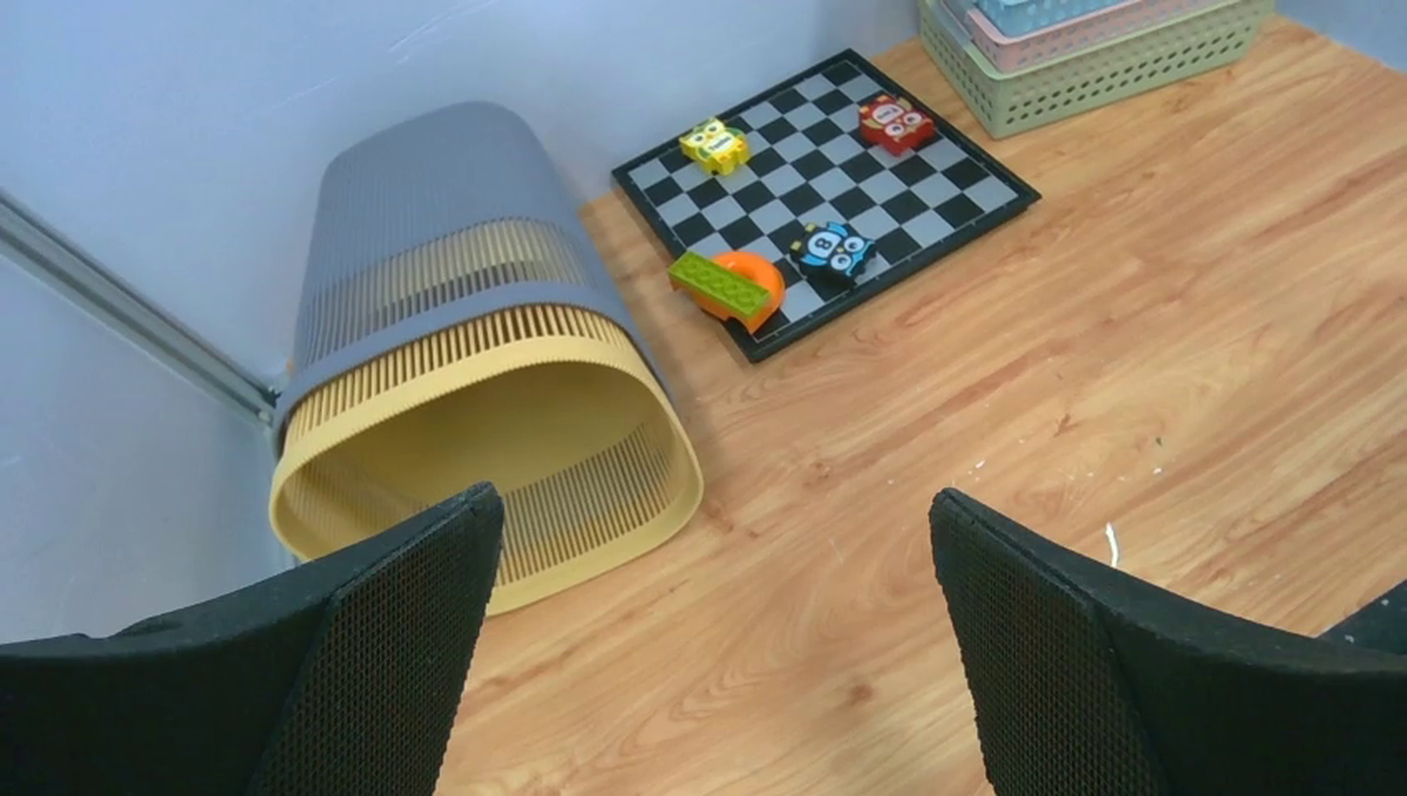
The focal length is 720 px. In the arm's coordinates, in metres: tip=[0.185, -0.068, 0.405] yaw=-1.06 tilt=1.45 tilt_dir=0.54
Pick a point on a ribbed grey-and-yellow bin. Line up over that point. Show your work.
Ribbed grey-and-yellow bin: pixel (397, 410)
Going straight down, the gripper lands at: (838, 753)
Gap right in the picture ≈ -0.206 m
Gap up in the picture ≈ 0.134 m
Picture right, in the arm's axes = (cos(yaw), sin(yaw)) = (cos(-1.06), sin(-1.06)) = (0.489, -0.872)
Picture up, in the arm's axes = (-sin(yaw), cos(yaw)) = (0.872, 0.489)
Move = gap right × picture right + gap up × picture up = -0.206 × (0.489, -0.872) + 0.134 × (0.872, 0.489) = (0.016, 0.245) m
Target = tip + move = (0.185, -0.068) + (0.016, 0.245) = (0.201, 0.177) m
Distance to move = √(0.016² + 0.245²) = 0.246 m
Lined up before moving (within 0.02 m)? 0.246 ≥ 0.02, so no
